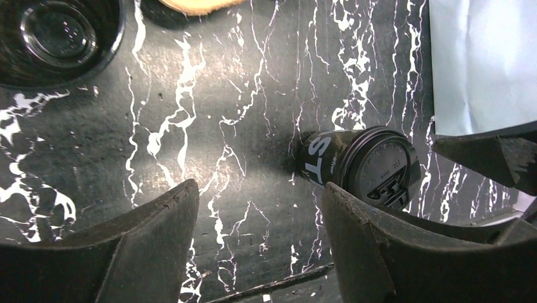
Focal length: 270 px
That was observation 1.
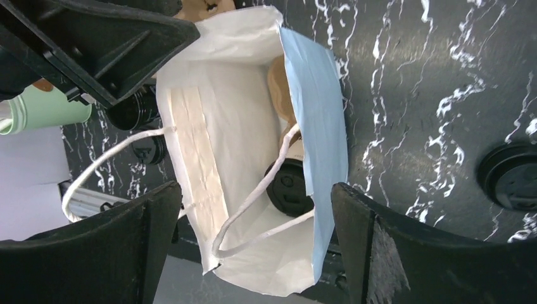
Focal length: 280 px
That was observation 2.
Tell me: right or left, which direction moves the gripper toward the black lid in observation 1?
right
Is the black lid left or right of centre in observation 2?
right
